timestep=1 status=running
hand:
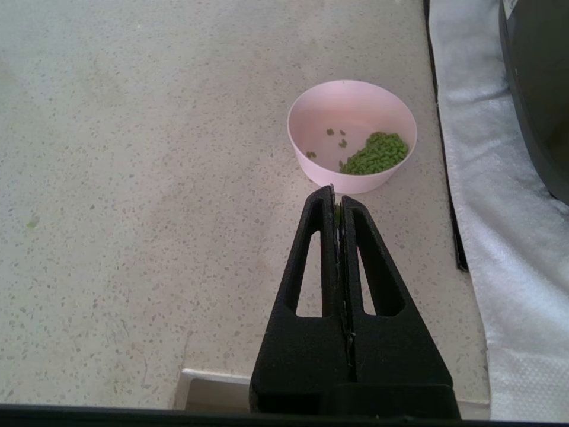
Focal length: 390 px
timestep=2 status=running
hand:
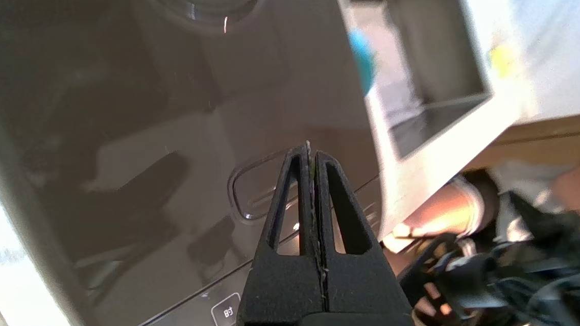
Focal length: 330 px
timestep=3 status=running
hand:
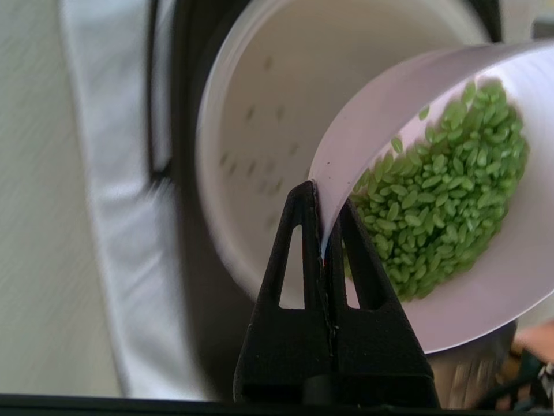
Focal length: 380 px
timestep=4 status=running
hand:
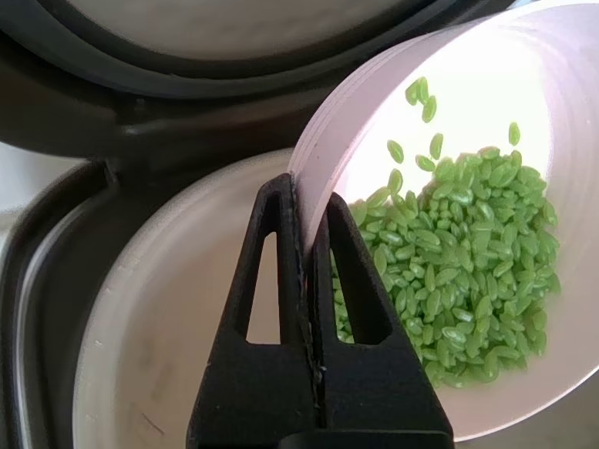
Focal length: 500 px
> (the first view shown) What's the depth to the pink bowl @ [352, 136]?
The pink bowl @ [352, 136] sits about 16.3in away.
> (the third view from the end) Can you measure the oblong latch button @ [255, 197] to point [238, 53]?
I'd say 3.8in.
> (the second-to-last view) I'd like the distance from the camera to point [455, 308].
The depth is 6.8in.
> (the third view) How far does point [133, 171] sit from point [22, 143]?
Roughly 3.7in in a straight line.
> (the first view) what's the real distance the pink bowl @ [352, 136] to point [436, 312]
About 7.9in, straight-line.
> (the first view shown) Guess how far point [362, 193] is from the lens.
Close to 14.7in.
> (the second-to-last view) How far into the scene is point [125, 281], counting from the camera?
14.4in or so.
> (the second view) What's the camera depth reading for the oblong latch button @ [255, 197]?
The depth is 8.7in.
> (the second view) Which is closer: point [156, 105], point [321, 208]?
The closer one is point [321, 208].
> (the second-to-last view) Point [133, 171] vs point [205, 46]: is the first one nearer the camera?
no
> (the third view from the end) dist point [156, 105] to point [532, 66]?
About 43.6in apart.
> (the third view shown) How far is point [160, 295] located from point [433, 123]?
Somewhere around 12.3in.
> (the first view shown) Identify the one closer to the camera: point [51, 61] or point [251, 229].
That would be point [251, 229].
